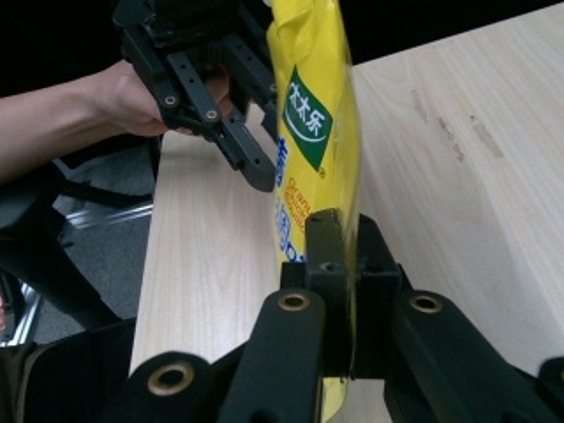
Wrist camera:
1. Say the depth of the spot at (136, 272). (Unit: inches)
46.7 in
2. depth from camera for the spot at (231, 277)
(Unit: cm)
28.5 cm
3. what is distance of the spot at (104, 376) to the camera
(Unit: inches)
14.3 in
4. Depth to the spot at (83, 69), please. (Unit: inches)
36.5 in
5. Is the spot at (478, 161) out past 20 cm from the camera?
yes
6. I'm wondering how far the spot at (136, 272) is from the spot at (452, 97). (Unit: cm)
108.1 cm
